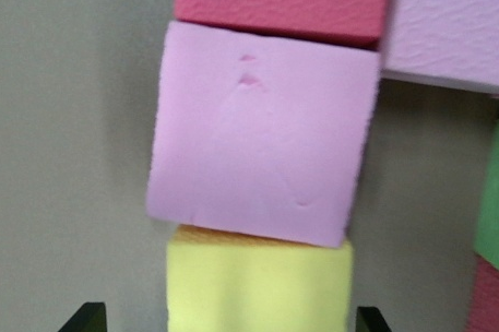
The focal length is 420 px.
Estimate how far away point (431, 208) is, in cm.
18.9
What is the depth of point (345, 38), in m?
0.124
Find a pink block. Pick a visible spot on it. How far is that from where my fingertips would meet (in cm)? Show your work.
Where the fingertips would meet: pixel (232, 328), depth ≈ 16.4 cm
Pink block: pixel (263, 117), depth ≈ 12.6 cm
Forward = object depth - fingertip depth = 12.6 - 16.4 = -3.8 cm
Right of the fingertips ≈ 1.2 cm
Down from the fingertips ≈ -7.7 cm
Total distance = sqrt(forward^2 + right^2 + down^2) = sqrt((-3.8)^2 + 1.2^2 + (-7.7)^2) = 8.7 cm
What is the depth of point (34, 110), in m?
0.186
